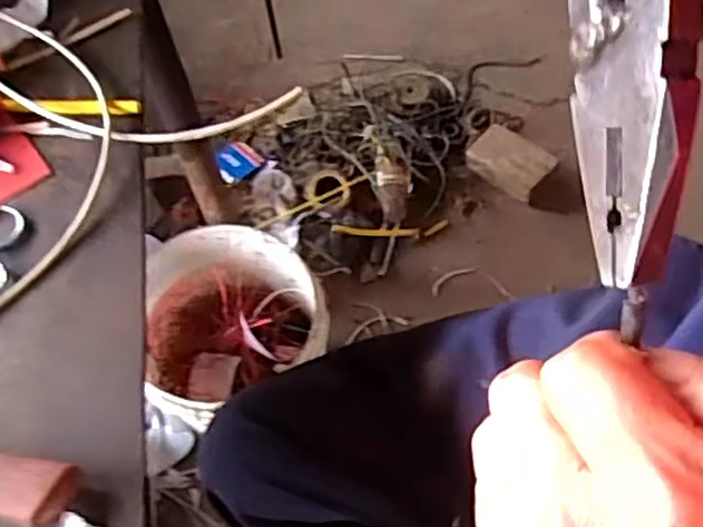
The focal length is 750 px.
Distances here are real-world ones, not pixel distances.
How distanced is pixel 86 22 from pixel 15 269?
181 mm

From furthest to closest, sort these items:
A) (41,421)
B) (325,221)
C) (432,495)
1. (325,221)
2. (432,495)
3. (41,421)

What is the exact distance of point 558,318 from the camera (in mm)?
462

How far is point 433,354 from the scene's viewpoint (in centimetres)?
49.8

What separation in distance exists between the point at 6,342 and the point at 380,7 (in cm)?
120.4

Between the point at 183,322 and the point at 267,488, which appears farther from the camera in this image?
the point at 183,322

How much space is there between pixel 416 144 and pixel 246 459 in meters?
0.780

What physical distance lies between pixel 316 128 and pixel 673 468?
1164 mm

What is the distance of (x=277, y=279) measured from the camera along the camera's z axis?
99.8cm

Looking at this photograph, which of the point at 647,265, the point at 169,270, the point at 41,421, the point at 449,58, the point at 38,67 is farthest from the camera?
the point at 449,58

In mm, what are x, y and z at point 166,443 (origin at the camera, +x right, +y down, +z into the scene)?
(-258, 253, 1037)

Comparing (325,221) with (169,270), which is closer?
(169,270)

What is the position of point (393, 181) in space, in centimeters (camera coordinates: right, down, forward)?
(6.6, -12.4, 118.9)

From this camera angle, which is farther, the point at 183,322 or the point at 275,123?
the point at 275,123

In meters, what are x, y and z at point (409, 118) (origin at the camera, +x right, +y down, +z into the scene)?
(0.094, -0.228, 1.253)

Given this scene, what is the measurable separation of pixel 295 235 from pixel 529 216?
362 millimetres

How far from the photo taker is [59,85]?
49.7 centimetres

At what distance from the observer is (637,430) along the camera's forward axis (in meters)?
0.175

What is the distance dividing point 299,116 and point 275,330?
483 millimetres

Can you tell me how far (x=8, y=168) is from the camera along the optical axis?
0.465 m

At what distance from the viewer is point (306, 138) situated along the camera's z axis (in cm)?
127.4

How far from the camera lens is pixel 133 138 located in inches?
18.44

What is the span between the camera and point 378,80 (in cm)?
136.7
